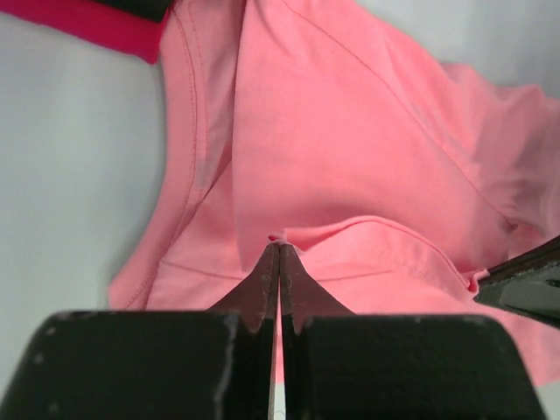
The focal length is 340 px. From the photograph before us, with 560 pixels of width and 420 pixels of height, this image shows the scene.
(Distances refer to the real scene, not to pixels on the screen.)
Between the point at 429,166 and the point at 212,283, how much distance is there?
0.15m

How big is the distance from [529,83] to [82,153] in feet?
0.98

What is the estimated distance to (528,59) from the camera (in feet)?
0.80

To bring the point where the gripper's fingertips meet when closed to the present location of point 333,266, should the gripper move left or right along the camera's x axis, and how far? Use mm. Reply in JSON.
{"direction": "right", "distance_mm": 32}

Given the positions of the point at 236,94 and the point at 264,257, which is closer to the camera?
the point at 264,257

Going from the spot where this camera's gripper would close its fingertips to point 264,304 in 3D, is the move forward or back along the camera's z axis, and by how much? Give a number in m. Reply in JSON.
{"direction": "back", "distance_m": 0.067}

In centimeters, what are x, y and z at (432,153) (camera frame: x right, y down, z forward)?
(9.4, -3.4, 21.3)

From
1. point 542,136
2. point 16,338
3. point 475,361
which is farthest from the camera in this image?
point 542,136

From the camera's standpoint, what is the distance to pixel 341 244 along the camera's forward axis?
0.652 ft

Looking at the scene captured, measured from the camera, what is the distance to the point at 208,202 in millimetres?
186

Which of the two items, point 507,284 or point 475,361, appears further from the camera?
point 507,284

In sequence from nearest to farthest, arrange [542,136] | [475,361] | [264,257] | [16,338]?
[475,361] → [264,257] → [16,338] → [542,136]

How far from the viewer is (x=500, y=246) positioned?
23.8cm

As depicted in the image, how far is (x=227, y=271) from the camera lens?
18.6cm

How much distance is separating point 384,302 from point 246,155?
0.421 ft

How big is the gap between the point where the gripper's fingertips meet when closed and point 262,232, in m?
0.04

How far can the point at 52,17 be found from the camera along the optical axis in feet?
0.48

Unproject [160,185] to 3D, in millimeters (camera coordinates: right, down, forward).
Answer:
(-67, -12, 182)

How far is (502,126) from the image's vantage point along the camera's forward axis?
0.23 metres

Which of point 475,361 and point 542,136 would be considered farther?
point 542,136

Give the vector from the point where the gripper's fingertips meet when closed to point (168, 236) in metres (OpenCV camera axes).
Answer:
(-0.060, -0.002, 0.031)

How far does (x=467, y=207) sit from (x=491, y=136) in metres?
0.05

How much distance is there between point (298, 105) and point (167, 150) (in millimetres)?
76

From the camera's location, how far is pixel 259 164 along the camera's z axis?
0.18 meters

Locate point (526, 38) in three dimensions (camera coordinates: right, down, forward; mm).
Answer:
(175, -122, 243)

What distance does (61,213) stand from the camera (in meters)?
0.17

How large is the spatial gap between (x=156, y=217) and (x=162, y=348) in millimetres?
159
